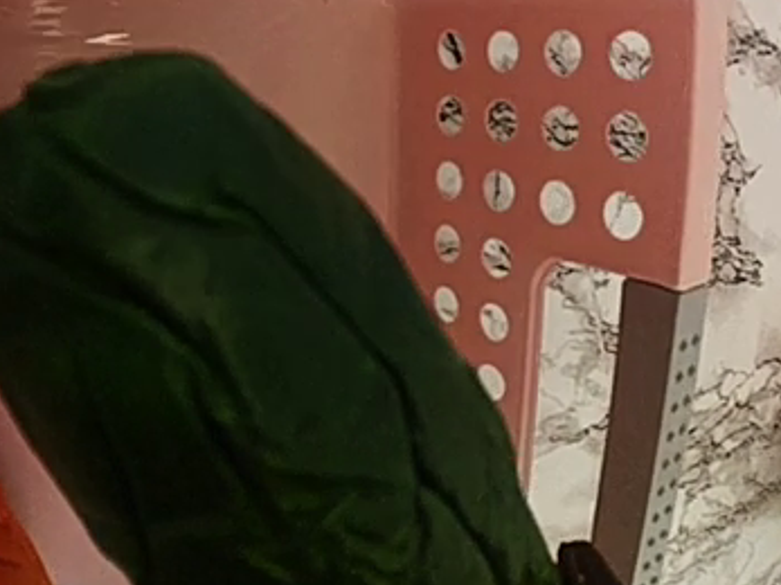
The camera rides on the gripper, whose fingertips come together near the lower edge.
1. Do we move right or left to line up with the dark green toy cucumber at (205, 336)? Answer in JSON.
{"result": "left"}
